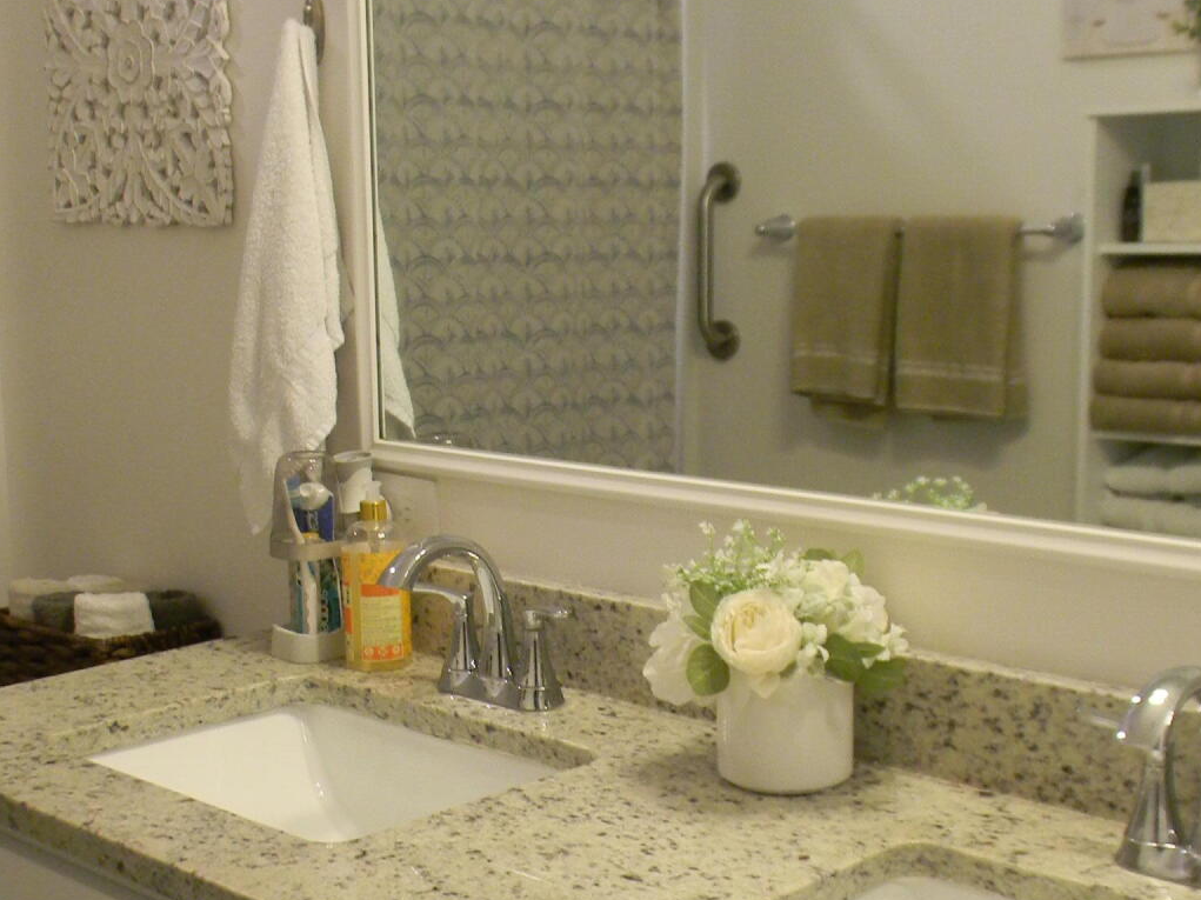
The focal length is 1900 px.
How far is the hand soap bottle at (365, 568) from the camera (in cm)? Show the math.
Endpoints: (371, 499), (380, 670)
Physical span ≈ 18.3 cm
Apparent span = √((380 - 371)² + (670 - 499)²) = 171 px
Distance from the camera = focal length × physical span / apparent span = 1900 × 18.3 / 171 = 203.3 cm
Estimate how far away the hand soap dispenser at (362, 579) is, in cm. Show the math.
Endpoints: (372, 498), (380, 670)
Physical span ≈ 18.3 cm
Apparent span = √((380 - 372)² + (670 - 498)²) = 172 px
Distance from the camera = focal length × physical span / apparent span = 1900 × 18.3 / 172 = 202.2 cm
